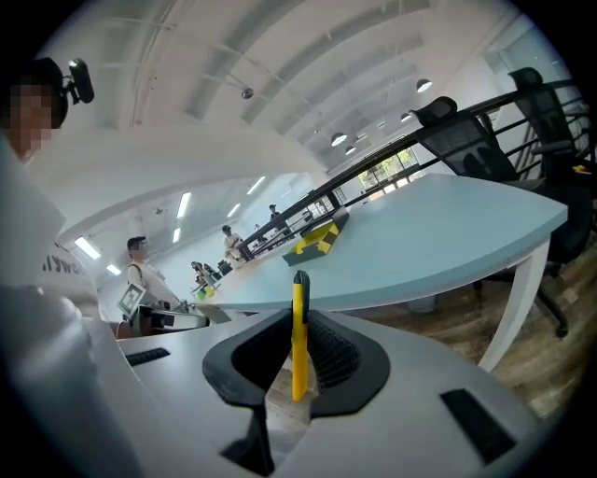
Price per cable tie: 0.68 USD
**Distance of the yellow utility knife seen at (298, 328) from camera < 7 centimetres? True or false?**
False.

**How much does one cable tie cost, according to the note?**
0.68 USD

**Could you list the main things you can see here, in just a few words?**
gripper, table, office chairs, railing, people, ceiling lights

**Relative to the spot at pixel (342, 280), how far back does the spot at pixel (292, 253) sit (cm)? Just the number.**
25.2

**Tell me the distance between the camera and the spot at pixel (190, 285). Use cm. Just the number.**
437.1

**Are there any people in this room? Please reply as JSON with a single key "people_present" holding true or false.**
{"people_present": true}

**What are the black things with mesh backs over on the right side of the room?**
office chairs

